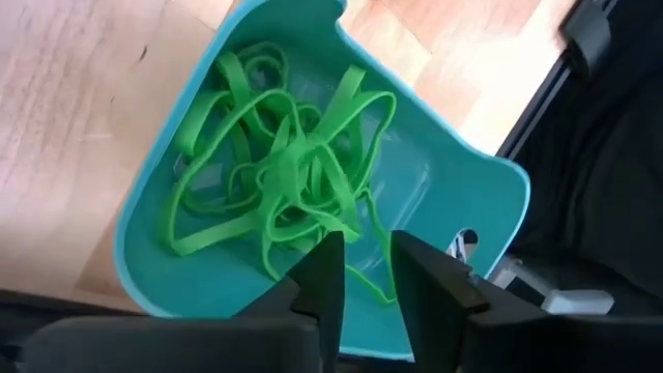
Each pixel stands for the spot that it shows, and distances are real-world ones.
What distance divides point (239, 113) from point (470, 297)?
9.1 cm

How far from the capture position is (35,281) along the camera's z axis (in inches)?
5.25

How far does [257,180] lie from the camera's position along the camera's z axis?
5.21 inches

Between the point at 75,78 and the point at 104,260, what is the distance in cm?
7.4

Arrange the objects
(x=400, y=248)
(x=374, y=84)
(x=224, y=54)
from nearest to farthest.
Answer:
(x=400, y=248)
(x=224, y=54)
(x=374, y=84)

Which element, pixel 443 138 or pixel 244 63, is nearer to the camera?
pixel 244 63

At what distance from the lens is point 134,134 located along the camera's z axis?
0.130 m

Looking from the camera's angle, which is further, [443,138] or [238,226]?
[443,138]

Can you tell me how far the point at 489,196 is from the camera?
0.561 ft

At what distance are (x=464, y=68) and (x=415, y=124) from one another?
0.057 m

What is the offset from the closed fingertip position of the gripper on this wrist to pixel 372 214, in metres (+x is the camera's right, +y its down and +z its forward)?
(0.012, -0.005, 0.082)

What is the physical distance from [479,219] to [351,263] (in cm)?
7.5

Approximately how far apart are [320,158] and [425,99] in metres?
0.086

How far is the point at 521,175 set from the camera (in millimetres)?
153

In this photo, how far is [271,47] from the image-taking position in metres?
0.131

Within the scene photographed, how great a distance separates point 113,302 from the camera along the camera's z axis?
150 mm

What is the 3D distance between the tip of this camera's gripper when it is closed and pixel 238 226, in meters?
0.050

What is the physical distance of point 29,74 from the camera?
0.362 ft

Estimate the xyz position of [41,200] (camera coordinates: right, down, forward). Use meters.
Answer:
(-0.110, 0.004, 0.125)

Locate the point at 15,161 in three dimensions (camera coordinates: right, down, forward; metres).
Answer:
(-0.112, -0.010, 0.117)

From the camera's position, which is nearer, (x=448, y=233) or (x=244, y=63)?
(x=244, y=63)

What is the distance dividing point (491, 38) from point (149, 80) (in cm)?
18.1

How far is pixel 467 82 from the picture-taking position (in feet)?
0.649

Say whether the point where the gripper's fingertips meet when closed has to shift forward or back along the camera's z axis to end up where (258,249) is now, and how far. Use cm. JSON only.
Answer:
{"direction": "forward", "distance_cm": 3.5}

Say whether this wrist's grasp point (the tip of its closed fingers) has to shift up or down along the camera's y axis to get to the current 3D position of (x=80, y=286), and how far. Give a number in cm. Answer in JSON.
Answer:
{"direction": "down", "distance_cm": 2.2}

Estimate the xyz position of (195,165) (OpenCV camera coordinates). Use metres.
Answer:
(-0.045, -0.008, 0.108)

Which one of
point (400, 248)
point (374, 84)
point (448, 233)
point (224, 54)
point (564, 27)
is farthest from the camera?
point (564, 27)
